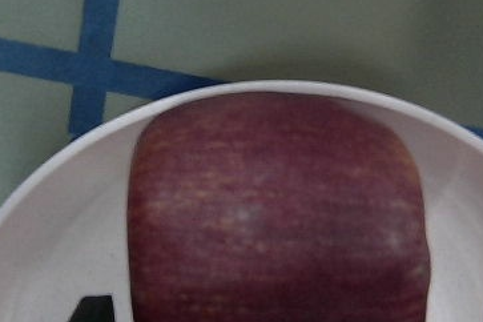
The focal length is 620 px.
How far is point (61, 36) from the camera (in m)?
0.183
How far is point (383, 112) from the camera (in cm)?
16.1
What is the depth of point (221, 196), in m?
0.121
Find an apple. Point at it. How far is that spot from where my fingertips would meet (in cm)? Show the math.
Where the fingertips would meet: pixel (300, 312), depth ≈ 15.9 cm
Apple: pixel (278, 246), depth ≈ 11.8 cm
Forward = object depth - fingertip depth = 11.8 - 15.9 = -4.1 cm
Right of the fingertips ≈ -0.7 cm
Down from the fingertips ≈ -2.3 cm
Total distance = √(forward² + right² + down²) = √((-4.1)² + (-0.7)² + (-2.3)²) = 4.8 cm
